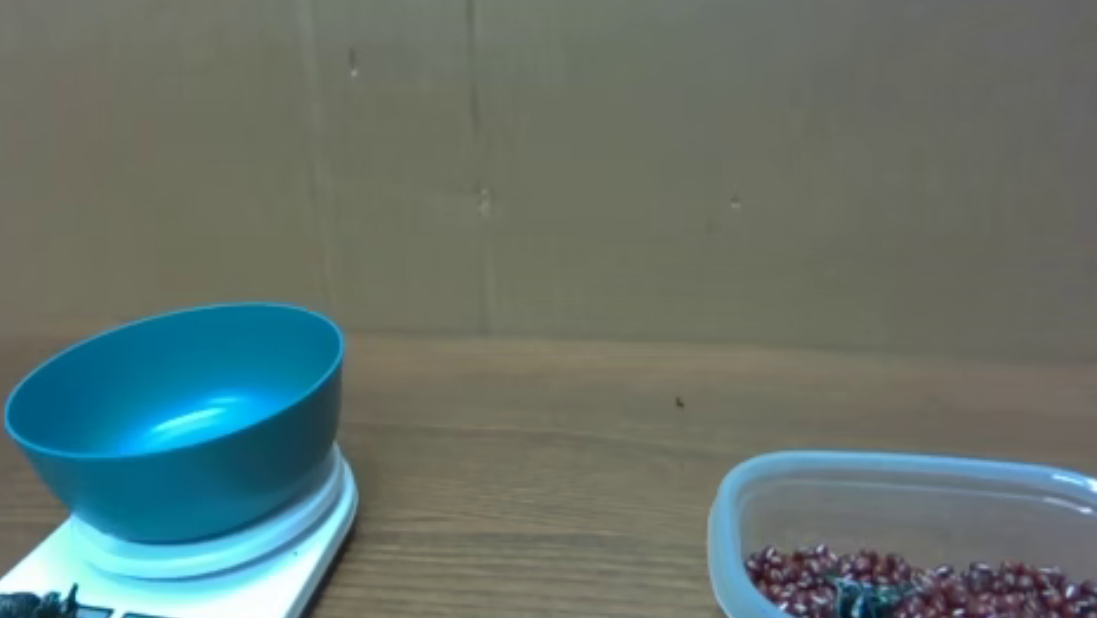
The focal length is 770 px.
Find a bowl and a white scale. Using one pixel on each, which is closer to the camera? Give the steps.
Bowl: at (171, 421), depth ≈ 45.4 cm
White scale: at (192, 607), depth ≈ 34.4 cm
Compare the depths: 34.4 < 45.4
Closer: white scale
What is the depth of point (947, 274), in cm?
53.5
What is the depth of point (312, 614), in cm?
36.7
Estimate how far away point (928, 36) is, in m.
0.484
